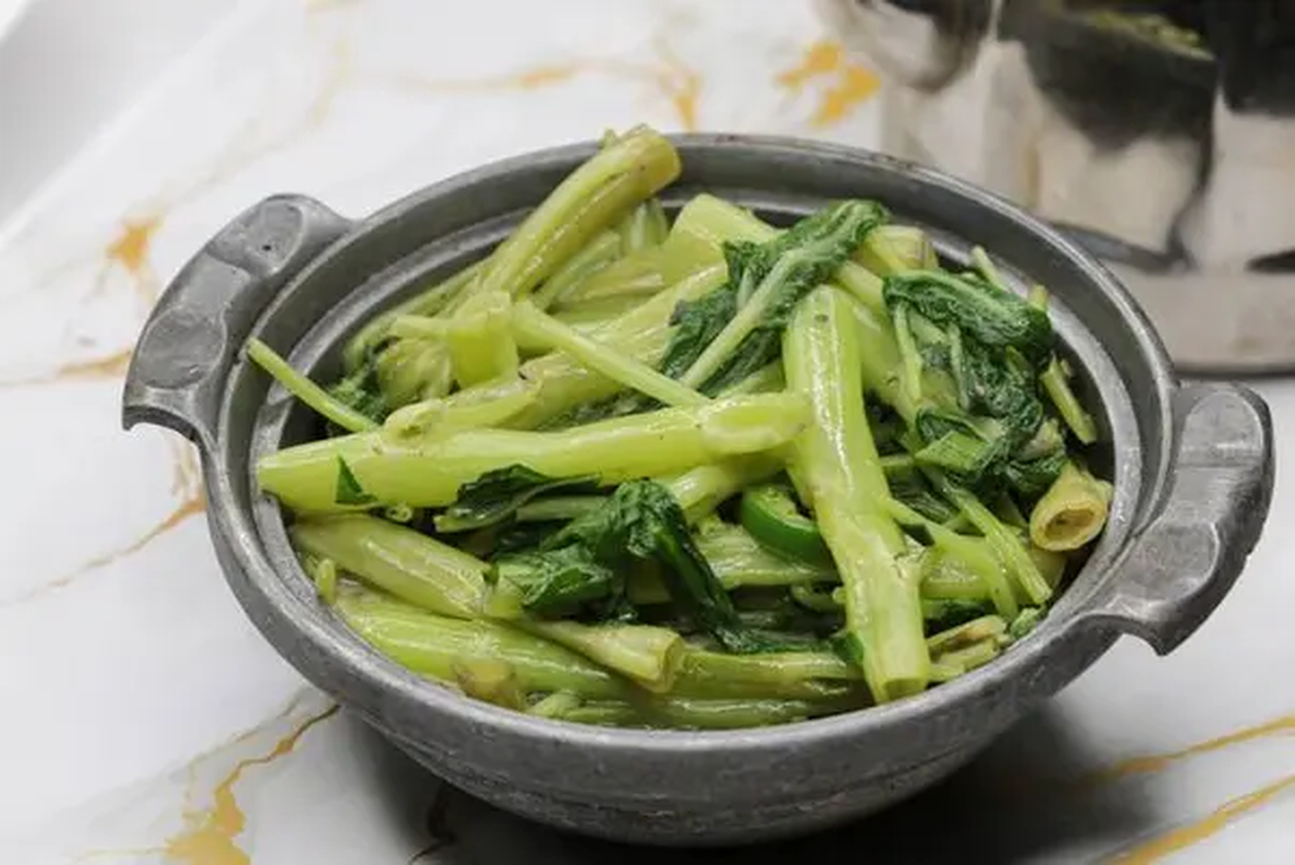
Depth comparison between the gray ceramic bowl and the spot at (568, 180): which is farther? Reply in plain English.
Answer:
The spot at (568, 180) sits farther back.
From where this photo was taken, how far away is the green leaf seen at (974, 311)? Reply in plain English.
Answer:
I'd estimate 64 centimeters.
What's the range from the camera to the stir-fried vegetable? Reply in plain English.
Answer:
About 62 centimeters from the camera.
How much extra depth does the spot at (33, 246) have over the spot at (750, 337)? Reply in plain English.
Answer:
Looks like 20 centimeters.
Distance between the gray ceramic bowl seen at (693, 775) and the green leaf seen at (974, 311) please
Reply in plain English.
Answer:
About 14 centimeters apart.
